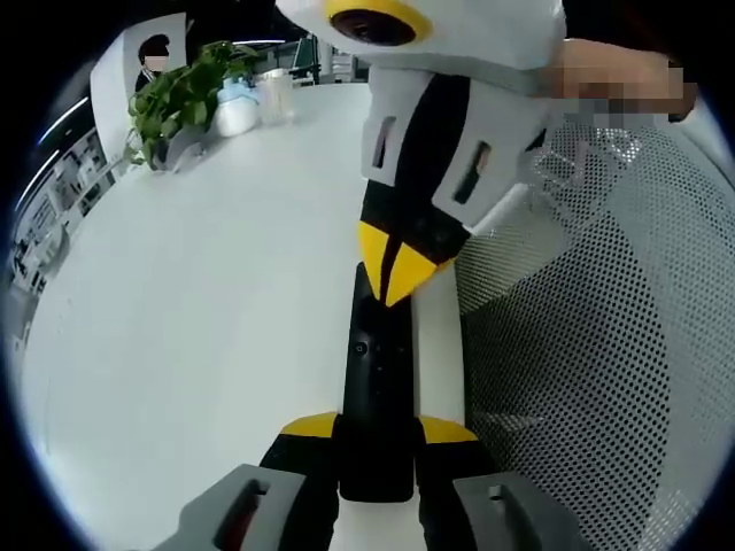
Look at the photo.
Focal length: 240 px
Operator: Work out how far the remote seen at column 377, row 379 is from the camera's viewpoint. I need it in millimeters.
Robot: around 133 millimeters
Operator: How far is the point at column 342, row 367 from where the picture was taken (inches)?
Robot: around 5.7 inches
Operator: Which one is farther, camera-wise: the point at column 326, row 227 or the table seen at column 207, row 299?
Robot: the point at column 326, row 227
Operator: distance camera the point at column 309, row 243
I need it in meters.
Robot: around 0.201 meters
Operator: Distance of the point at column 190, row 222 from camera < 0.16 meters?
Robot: no
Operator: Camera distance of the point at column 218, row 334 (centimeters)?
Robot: around 14.9 centimeters
